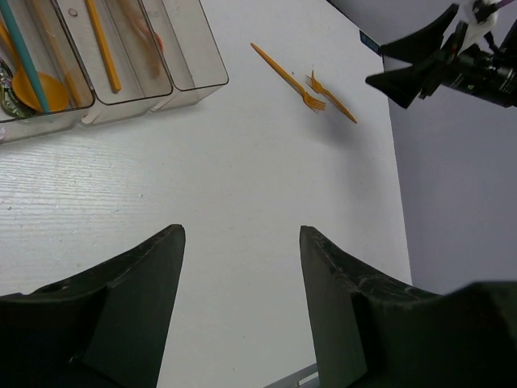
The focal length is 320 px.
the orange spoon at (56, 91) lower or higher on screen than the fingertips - Higher
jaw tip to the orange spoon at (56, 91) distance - 25 centimetres
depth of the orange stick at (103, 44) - 33 centimetres
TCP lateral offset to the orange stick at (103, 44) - Left 15 centimetres
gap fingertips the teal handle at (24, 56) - 27 centimetres
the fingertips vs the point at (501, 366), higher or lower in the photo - Higher
